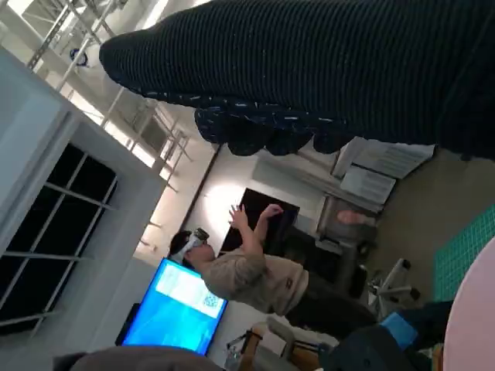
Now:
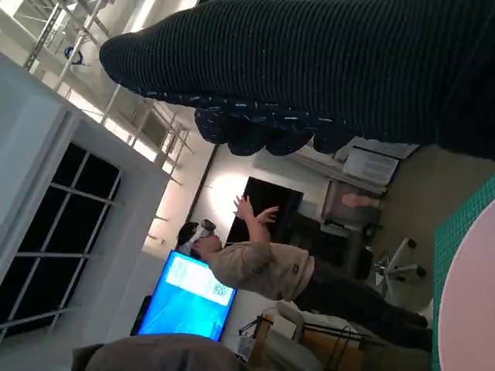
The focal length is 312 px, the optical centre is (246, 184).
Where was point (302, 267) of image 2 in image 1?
[296, 281]
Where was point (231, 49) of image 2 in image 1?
moved
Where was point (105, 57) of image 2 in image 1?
on the gripper
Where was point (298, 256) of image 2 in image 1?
[292, 269]
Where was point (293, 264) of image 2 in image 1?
[287, 278]
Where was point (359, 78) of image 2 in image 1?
on the gripper
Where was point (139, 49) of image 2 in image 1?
on the gripper
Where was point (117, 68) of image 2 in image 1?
on the gripper
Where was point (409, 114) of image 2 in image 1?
on the gripper
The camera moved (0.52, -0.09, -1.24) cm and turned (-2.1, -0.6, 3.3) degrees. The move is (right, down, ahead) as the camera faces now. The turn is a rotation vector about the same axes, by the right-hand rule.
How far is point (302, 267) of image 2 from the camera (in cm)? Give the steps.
Match in image 1: (296, 281)
Lens distortion: small
With the camera's turn undone = (296, 281) rotated by (2.1, 0.6, -3.3) degrees = (304, 266)
Disparity in x = 304 - 302 = 2 px, too small to triangulate
Depth by eye: about 142.7 cm
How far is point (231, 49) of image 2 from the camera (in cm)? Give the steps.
Match in image 1: it moved, so can't triangulate
Depth by eye: about 7.9 cm
